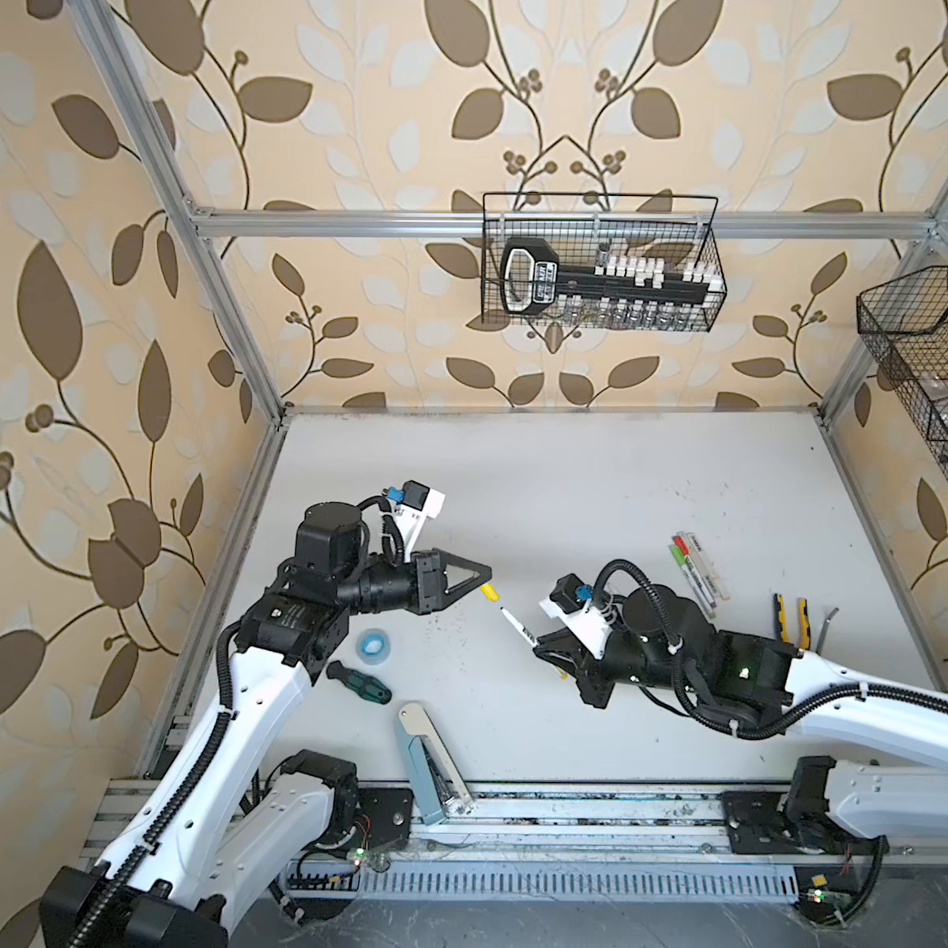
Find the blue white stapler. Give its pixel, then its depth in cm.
(442, 791), 75.1 cm
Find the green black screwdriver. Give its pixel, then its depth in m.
(370, 687), 0.847 m
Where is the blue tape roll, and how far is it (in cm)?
(373, 645), 91.1 cm
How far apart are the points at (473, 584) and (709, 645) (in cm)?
26.7
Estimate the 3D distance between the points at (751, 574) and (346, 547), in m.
0.699
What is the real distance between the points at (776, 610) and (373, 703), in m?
0.642
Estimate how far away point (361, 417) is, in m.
1.247
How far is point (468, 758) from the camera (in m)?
0.807
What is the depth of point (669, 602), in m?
0.558
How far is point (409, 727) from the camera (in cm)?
79.9
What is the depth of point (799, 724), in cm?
50.5
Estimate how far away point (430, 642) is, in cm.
91.9
